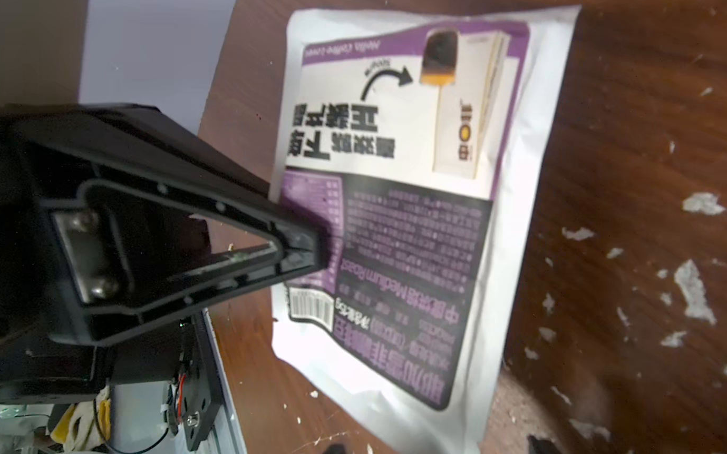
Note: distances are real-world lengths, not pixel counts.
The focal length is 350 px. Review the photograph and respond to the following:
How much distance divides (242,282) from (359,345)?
54mm

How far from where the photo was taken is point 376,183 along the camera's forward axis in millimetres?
112

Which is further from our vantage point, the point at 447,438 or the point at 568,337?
the point at 568,337

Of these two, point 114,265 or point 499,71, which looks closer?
point 499,71

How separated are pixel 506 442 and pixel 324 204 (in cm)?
10.3

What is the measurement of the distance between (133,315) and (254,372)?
0.161 meters

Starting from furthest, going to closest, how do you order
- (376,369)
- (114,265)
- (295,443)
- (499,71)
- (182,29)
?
(182,29)
(295,443)
(114,265)
(376,369)
(499,71)

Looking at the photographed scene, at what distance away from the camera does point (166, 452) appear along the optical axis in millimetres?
388

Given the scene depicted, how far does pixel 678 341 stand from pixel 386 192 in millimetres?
95

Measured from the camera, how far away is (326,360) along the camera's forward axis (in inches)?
4.97

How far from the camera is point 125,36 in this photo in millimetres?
519

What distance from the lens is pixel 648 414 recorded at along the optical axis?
8.8cm

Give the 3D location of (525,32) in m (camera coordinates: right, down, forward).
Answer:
(0.040, -0.044, 0.085)

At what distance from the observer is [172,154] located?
0.138 m

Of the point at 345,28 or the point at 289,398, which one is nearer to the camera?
the point at 345,28

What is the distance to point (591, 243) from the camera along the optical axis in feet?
0.374

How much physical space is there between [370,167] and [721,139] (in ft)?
0.347

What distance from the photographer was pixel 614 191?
0.370 ft

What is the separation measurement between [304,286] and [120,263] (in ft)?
0.199

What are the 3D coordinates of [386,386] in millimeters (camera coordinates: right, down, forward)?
(8, 46, 106)

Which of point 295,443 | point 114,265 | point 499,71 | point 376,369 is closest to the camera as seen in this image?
point 499,71

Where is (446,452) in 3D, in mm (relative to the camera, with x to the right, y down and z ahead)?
(23, 58, 90)

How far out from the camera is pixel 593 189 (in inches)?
4.66
